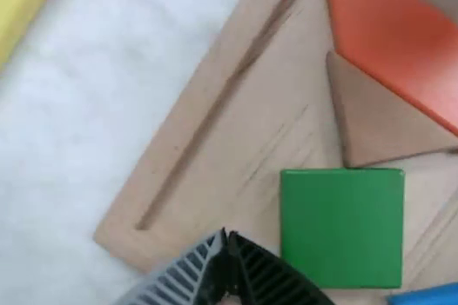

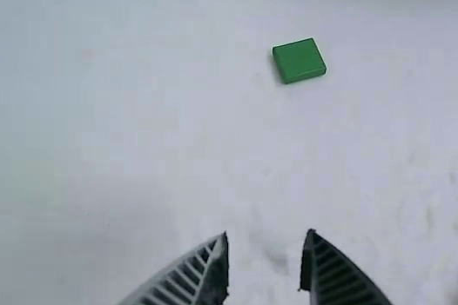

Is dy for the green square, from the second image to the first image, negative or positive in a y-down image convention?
positive

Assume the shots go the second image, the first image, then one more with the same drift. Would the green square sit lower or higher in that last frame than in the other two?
lower

